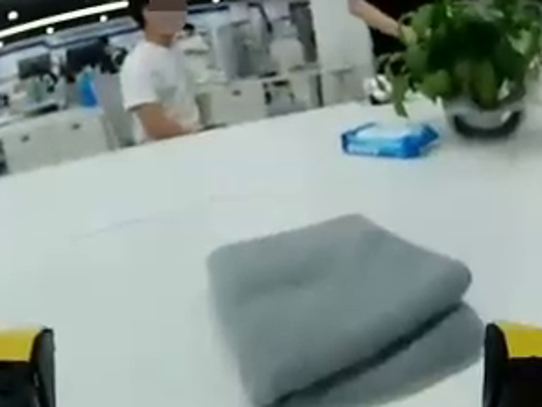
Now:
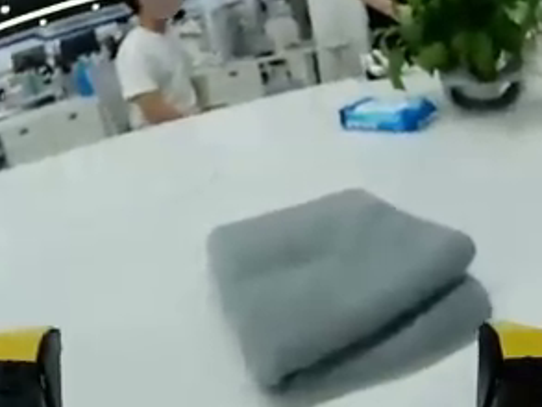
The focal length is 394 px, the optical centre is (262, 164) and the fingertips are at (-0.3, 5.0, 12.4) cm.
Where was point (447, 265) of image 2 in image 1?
[443, 293]
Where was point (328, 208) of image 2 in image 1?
[328, 232]
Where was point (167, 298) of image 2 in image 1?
[166, 315]
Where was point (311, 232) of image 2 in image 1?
[312, 255]
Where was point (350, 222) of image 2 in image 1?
[349, 247]
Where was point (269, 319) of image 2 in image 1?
[268, 339]
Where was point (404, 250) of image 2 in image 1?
[401, 277]
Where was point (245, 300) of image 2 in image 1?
[244, 320]
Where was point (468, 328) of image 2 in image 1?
[462, 354]
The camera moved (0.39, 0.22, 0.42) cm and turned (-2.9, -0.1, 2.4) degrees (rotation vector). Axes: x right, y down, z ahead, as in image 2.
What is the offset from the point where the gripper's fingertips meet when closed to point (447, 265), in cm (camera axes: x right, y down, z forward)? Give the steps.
Match in image 1: (443, 293)
Lens distortion: too large to triangulate
Depth by eye ≈ 24.9 cm
Right of the camera ≈ 13.0 cm
Down from the camera ≈ 7.1 cm
Offset = (right, down, depth) − fingertips = (13.0, 7.1, 24.9) − (-0.3, 5.0, 12.4) = (13.3, 2.1, 12.5) cm
If I closed now, would that point be between the fingertips? no
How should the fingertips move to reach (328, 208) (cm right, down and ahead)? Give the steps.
Match in image 1: (328, 232)
Lens distortion: small
Without the rotation = (328, 232) rotated by (2.9, 0.1, -2.4) degrees = (331, 209)
Shift in x = 331 − 328 = 3 px, too small to triangulate
Depth by eye ≈ 36.9 cm
Right of the camera = (x − centre x) × depth / focal length = (328 − 262) × 36.9 / 394 = 6.2 cm
Down from the camera = (y − centre y) × depth / focal length = (208 − 164) × 36.9 / 394 = 4.1 cm
Offset = (right, down, depth) − fingertips = (6.2, 4.1, 36.9) − (-0.3, 5.0, 12.4) = (6.5, -0.9, 24.5) cm
If I closed now, would that point be between the fingertips? no
